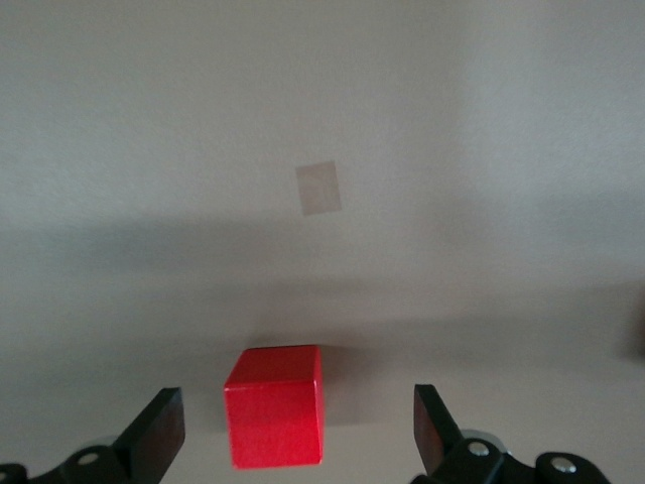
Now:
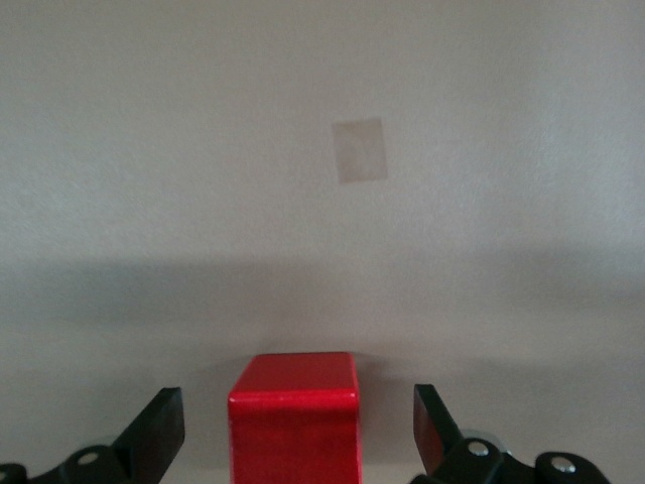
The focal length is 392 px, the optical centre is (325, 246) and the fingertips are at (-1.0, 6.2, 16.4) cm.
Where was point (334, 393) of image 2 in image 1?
[303, 382]
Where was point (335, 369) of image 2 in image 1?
[306, 361]
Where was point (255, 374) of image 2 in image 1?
[245, 367]
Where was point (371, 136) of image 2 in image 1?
[327, 177]
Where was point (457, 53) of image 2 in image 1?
[395, 104]
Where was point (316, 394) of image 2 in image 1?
[291, 383]
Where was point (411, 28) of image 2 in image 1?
[357, 84]
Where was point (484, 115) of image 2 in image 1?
[418, 155]
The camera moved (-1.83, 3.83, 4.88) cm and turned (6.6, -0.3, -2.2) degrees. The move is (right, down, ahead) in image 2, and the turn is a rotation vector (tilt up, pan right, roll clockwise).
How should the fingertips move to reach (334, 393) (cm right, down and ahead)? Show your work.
Same point in image 1: (303, 382)
Lens distortion: small
Without the rotation = (303, 382) rotated by (-6.6, 0.3, 2.2) degrees = (298, 434)
Parallax in y = 434 - 393 = 41 px
Pixels from centre = 434 - 246 = 188 px
Depth = (focal length × move down - pixels from centre × move ahead) / parallax = (392 × 3.83 - 188 × 4.88) / 41 = (1501.36 - 917.44) / 41 = 583.92 / 41 = 14.2 cm
Right of the camera = (x - centre x) × depth / focal length = (334 - 325) × 14.2 / 392 = 0.3 cm
Down from the camera = (y - centre y) × depth / focal length = (393 - 246) × 14.2 / 392 = 5.3 cm
Offset = (right, down, depth) - fingertips = (0.3, 5.3, 14.2) - (-1.0, 6.2, 16.4) = (1.3, -0.9, -2.2) cm
Would the fingertips close on that exact spot? maybe
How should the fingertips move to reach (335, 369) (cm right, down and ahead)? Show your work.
Same point in image 1: (306, 361)
Lens distortion: small
Without the rotation = (306, 361) rotated by (-6.6, 0.3, 2.2) degrees = (302, 411)
Parallax in y = 411 - 369 = 42 px
Pixels from centre = 411 - 246 = 165 px
Depth = (focal length × move down - pixels from centre × move ahead) / parallax = (392 × 3.83 - 165 × 4.88) / 42 = (1501.36 - 805.2) / 42 = 696.16 / 42 = 16.6 cm
Right of the camera = (x - centre x) × depth / focal length = (335 - 325) × 16.6 / 392 = 0.4 cm
Down from the camera = (y - centre y) × depth / focal length = (369 - 246) × 16.6 / 392 = 5.2 cm
Offset = (right, down, depth) - fingertips = (0.4, 5.2, 16.6) - (-1.0, 6.2, 16.4) = (1.4, -1.0, 0.2) cm
Would the fingertips close on that exact spot? yes
